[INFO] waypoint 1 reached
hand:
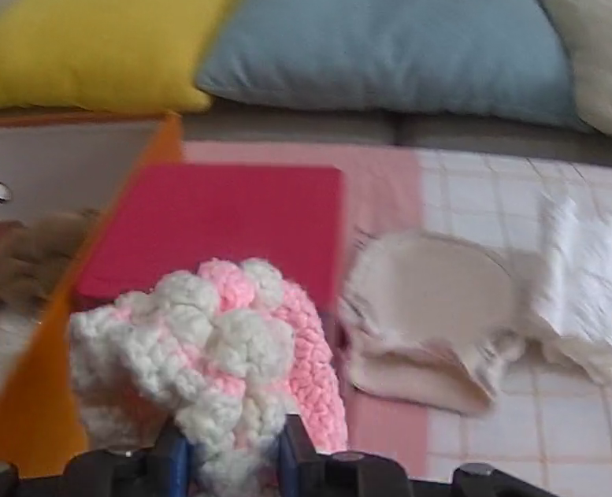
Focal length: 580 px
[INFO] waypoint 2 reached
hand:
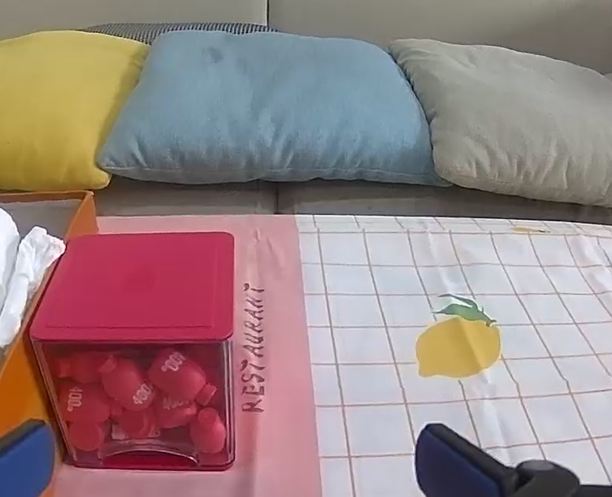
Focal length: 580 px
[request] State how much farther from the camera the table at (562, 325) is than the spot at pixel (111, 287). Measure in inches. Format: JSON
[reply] {"answer_in": 7.3}
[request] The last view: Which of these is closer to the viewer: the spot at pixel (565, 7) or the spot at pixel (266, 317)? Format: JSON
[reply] {"answer": "spot at pixel (266, 317)"}
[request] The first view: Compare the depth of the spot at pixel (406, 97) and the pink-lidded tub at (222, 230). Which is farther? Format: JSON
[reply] {"answer": "spot at pixel (406, 97)"}
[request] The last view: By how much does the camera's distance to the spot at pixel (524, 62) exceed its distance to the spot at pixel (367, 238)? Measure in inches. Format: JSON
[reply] {"answer_in": 11.5}
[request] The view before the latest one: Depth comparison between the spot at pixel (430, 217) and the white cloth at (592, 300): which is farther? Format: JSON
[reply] {"answer": "spot at pixel (430, 217)"}
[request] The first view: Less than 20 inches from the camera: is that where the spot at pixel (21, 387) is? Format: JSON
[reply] {"answer": true}
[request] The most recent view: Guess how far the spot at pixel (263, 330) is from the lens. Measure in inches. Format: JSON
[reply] {"answer_in": 20.2}
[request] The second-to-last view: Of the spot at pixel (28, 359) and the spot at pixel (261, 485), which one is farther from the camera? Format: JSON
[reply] {"answer": "spot at pixel (28, 359)"}
